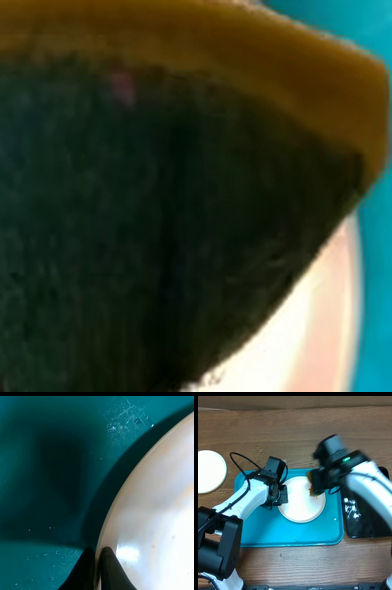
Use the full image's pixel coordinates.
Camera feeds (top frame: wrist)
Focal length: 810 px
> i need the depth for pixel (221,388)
18.9cm
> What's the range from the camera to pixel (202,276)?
8.3cm
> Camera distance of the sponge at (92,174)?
7.7cm
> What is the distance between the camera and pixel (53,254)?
7.8cm
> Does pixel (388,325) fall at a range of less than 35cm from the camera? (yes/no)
yes
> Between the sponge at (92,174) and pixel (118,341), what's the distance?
1.6cm
